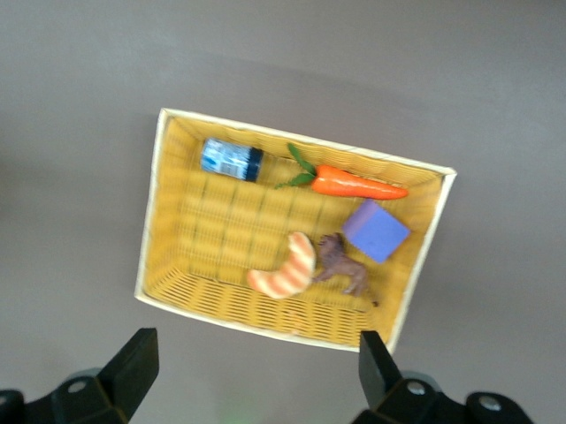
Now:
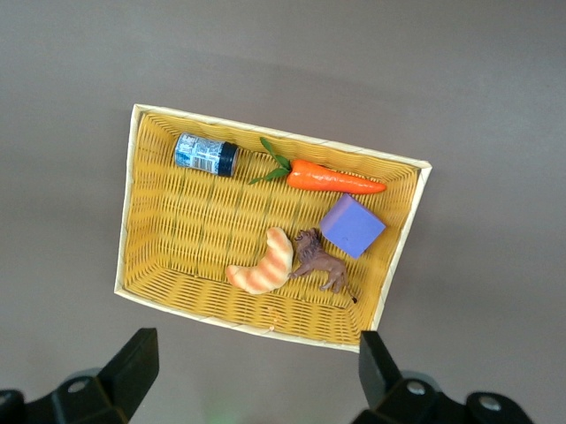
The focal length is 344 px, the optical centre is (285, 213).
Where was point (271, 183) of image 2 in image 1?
[294, 188]
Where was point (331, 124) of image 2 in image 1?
[354, 130]
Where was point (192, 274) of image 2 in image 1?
[212, 278]
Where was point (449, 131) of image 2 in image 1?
[470, 138]
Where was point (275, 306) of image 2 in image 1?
[296, 311]
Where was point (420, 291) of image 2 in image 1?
[438, 294]
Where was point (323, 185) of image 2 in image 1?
[348, 190]
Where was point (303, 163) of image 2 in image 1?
[329, 169]
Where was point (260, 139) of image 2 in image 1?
[288, 144]
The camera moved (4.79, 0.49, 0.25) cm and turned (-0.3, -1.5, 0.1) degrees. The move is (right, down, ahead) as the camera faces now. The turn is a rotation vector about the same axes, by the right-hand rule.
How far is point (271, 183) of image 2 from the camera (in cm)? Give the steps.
Match in image 1: (294, 188)
Lens distortion: small
Without the rotation = (294, 188) rotated by (0.3, 1.5, -0.1) degrees = (303, 186)
Disparity in x = 303 - 271 = 32 px
Pixels from centre = 303 - 285 = 18 px
Depth = (focal length * move right - pixels from centre * move ahead) / disparity = (344 * 4.79 - 18 * 0.25) / 32 = (1647.76 - 4.5) / 32 = 1643.26 / 32 = 51.4 cm
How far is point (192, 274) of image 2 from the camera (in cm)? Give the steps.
Match in image 1: (212, 278)
Lens distortion: small
Without the rotation = (212, 278) rotated by (0.3, 1.5, -0.1) degrees = (222, 276)
Disparity in x = 222 - 192 = 30 px
Pixels from centre = 222 - 285 = -63 px
Depth = (focal length * move right - pixels from centre * move ahead) / disparity = (344 * 4.79 - (-63) * 0.25) / 30 = (1647.76 - (-15.75)) / 30 = 1663.51 / 30 = 55.5 cm
